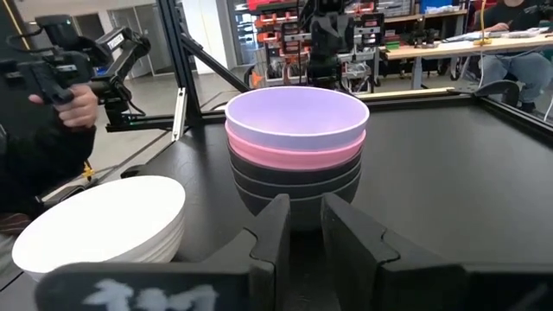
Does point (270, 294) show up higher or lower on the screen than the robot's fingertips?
Lower.

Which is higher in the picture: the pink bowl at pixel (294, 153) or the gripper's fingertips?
The pink bowl at pixel (294, 153).

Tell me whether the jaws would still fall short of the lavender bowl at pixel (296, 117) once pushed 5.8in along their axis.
Yes.

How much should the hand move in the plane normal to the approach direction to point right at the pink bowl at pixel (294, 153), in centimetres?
Right by 0.4cm / down by 2.4cm.

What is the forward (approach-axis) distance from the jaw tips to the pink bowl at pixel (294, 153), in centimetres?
About 12.7cm.

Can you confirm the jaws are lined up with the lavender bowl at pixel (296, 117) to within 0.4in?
No.

